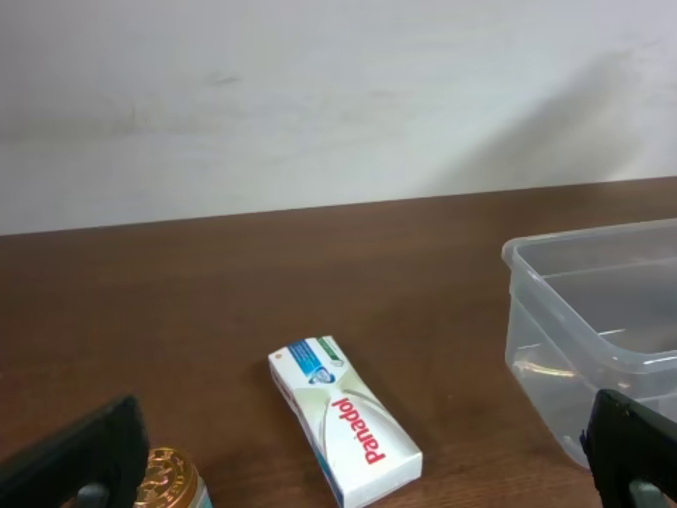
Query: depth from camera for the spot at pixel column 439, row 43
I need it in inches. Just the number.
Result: 21.7
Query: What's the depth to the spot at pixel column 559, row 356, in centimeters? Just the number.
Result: 26.6
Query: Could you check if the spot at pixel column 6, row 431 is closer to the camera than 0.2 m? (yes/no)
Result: no
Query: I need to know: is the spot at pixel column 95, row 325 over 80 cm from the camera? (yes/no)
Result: no
